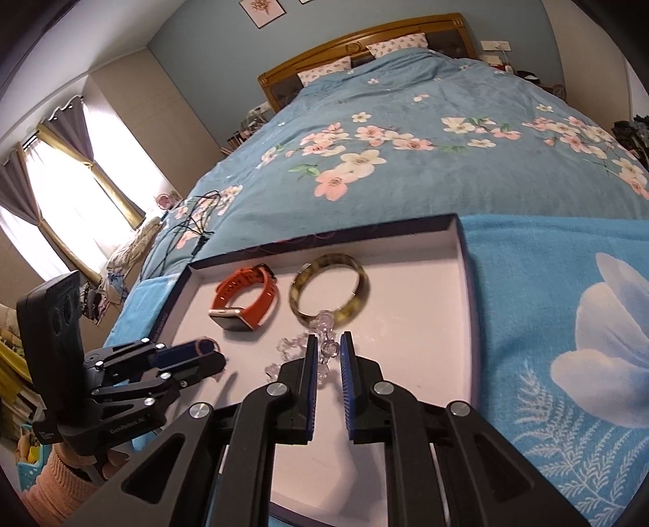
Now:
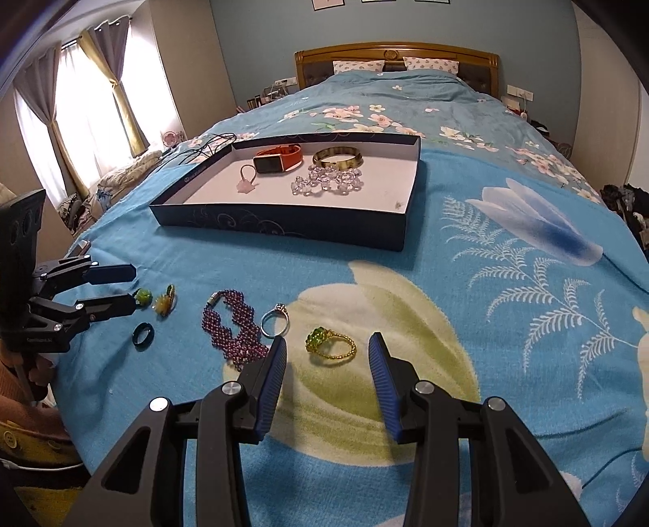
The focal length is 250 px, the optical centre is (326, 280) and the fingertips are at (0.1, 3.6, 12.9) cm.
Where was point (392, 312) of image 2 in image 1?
out of view
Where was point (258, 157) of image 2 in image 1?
[213, 312]
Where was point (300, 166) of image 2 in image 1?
[275, 311]
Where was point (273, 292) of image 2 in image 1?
out of view
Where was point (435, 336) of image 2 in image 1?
out of view
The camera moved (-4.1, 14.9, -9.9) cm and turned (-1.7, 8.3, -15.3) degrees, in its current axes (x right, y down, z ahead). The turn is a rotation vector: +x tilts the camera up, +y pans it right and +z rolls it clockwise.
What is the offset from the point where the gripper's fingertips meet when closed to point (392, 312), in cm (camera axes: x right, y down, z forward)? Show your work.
Match in image 1: out of view, so can't triangulate
Estimated depth ≈ 14.0 cm
Right of the camera ≈ 3.9 cm
Down from the camera ≈ 1.8 cm
From the fingertips = (right, down, depth) − fingertips = (3.9, 1.8, 14.0) − (0.1, 3.6, 12.9) = (3.8, -1.8, 1.1) cm
Is that point where the fingertips would close? maybe
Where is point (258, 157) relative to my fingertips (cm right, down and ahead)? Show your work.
Match in image 1: (213, 312)
Lens distortion: too large to triangulate
Estimated depth ≈ 28.1 cm
Right of the camera ≈ -8.6 cm
Down from the camera ≈ -15.7 cm
From the fingertips = (right, down, depth) − fingertips = (-8.6, -15.7, 28.1) − (0.1, 3.6, 12.9) = (-8.7, -19.3, 15.2) cm
Is that point where the fingertips would close? no
